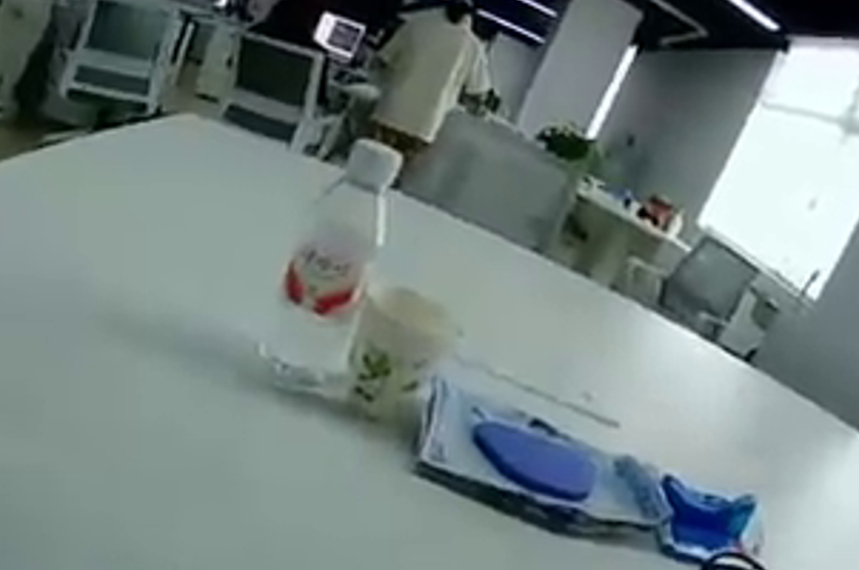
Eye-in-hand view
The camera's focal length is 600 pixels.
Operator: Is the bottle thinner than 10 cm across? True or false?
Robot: true
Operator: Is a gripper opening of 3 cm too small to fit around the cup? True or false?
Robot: true
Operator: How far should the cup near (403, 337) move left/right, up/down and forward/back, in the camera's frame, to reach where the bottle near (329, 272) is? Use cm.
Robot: left by 4.7 cm, up by 4.1 cm and back by 1.7 cm
